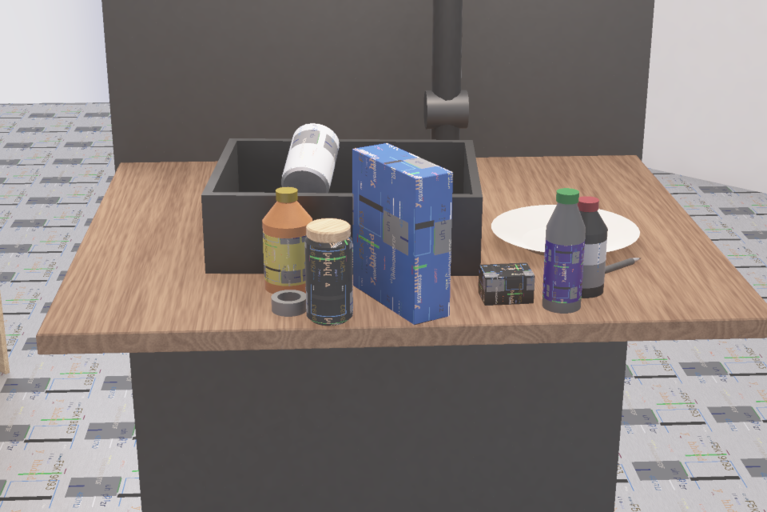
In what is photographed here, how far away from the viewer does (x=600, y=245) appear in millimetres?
1699

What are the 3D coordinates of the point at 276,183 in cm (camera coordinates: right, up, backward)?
(-17.7, 12.0, -205.5)

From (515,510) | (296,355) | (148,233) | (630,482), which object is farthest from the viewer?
(630,482)

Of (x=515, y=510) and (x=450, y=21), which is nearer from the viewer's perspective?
(x=450, y=21)

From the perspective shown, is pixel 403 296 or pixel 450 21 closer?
pixel 403 296

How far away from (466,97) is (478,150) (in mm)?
192

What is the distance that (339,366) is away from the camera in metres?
2.505

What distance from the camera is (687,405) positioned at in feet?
10.628

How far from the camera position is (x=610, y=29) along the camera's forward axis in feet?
7.519

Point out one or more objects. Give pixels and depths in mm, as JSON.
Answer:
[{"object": "bottle", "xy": [564, 255], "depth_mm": 1643}, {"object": "box", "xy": [402, 231], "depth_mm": 1616}]

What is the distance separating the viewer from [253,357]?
8.161 ft

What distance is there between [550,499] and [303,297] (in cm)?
117.3

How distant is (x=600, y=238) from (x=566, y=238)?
0.083 metres

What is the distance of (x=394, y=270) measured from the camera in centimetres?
165.3

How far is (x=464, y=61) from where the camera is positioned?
229.8cm

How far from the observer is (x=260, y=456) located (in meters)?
2.569

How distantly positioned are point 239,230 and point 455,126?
0.573 meters

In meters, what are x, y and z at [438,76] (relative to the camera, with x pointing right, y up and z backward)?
(0.096, 0.315, -2.176)
